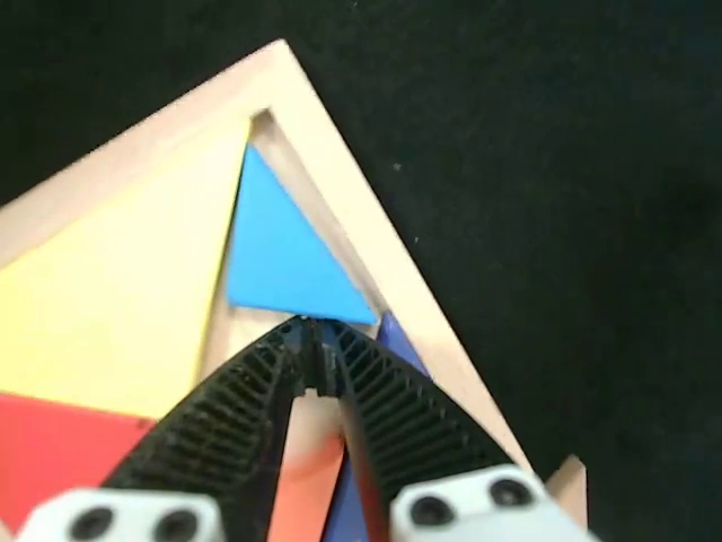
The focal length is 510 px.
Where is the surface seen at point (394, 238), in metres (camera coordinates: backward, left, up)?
(-0.121, -0.009, 0.006)

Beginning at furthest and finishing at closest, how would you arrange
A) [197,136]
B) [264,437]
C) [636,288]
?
[636,288] → [197,136] → [264,437]

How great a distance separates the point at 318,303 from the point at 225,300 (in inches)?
0.88

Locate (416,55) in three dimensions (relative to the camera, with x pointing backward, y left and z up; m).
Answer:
(-0.116, -0.014, 0.047)

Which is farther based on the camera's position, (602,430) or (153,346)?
(602,430)

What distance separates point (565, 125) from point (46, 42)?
11.6 centimetres

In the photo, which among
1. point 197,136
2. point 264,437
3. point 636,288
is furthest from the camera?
point 636,288

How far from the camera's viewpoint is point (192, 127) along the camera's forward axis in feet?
0.36

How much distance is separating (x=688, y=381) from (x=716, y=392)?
0.01 meters

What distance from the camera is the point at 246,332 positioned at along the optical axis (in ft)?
0.41

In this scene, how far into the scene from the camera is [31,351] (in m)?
0.12

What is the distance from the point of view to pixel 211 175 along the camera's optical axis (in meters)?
0.11

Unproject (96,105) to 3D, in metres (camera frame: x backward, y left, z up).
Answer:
(-0.110, 0.055, 0.034)

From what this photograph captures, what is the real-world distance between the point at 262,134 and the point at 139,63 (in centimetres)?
2.9

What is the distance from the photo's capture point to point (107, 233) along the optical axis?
4.43 inches

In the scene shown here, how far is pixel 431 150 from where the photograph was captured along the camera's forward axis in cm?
12.0

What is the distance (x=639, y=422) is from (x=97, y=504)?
0.13m

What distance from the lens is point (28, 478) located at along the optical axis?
0.12m

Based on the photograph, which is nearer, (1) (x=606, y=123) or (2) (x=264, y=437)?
(2) (x=264, y=437)

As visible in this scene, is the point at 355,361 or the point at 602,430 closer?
the point at 355,361

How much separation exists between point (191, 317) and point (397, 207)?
0.05 metres

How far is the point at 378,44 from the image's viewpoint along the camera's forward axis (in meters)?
0.11

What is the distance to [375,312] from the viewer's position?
124mm
